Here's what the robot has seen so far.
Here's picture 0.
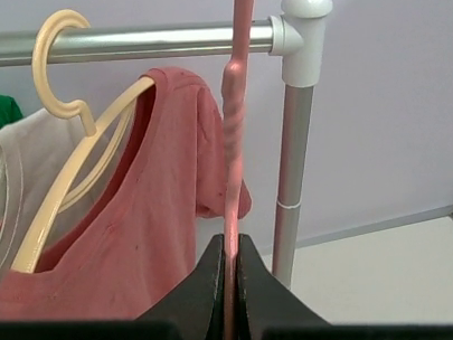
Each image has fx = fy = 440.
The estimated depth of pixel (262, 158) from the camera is 69.4 centimeters.
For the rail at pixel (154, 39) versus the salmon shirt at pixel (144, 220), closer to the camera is the rail.
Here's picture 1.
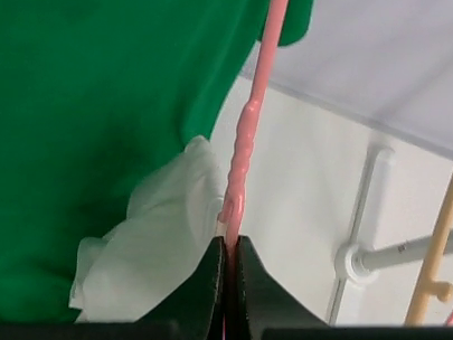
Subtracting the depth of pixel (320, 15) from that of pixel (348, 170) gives 12.8 centimeters.
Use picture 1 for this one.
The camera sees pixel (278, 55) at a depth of 61.3 centimeters.
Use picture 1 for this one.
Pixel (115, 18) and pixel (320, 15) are 30.8 centimeters apart.
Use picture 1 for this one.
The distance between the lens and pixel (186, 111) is 48.9 centimeters.
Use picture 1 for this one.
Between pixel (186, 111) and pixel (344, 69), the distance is 25.0 centimeters.
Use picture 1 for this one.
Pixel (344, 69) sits 60.7 centimeters from the camera.
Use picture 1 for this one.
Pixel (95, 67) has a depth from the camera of 33.0 centimeters.
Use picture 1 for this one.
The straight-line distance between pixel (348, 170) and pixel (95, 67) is 43.6 centimeters.
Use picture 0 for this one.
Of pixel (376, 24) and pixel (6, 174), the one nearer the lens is pixel (6, 174).
